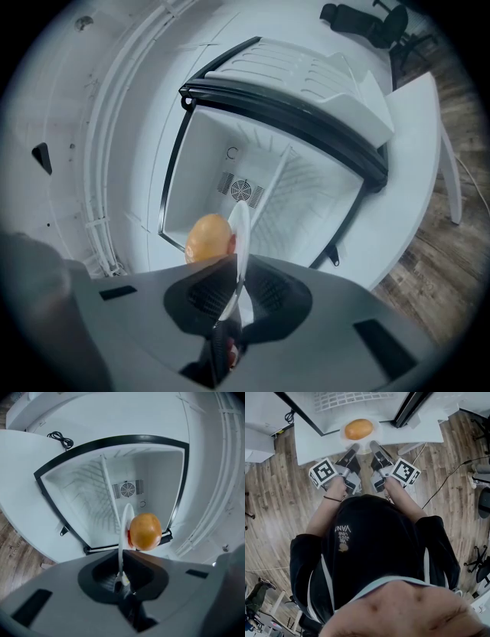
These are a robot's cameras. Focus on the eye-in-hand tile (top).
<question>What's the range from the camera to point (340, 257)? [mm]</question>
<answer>201</answer>
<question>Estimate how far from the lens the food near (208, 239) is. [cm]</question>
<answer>13.9</answer>
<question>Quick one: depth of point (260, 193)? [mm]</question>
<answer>440</answer>
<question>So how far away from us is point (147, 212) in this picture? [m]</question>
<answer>1.249</answer>
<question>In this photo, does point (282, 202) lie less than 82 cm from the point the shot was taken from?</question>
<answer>Yep</answer>
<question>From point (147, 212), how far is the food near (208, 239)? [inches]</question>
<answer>64.5</answer>
